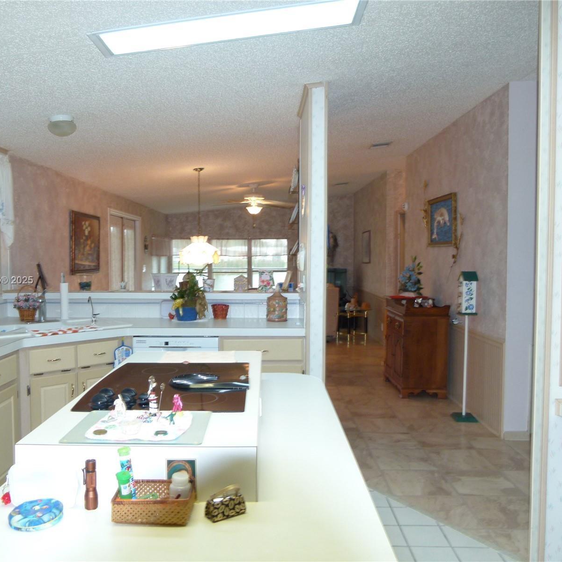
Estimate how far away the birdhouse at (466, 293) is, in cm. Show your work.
Edges: (468, 271), (467, 315)
Physical span ≈ 39.2 cm
Span in pixels = √((468 − 467)² + (315 − 271)²) = 44 px
Focal length ≈ 540 px
Distance from the camera = focal length × physical span / span in pixels = 540 × 39.2 / 44 = 481.1 cm
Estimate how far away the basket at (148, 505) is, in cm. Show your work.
Edges: (111, 500), (194, 503)
Physical span ≈ 20.9 cm
Span in pixels = √((194 − 111)² + (503 − 500)²) = 83 px
Distance from the camera = focal length × physical span / span in pixels = 540 × 20.9 / 83 = 136.0 cm
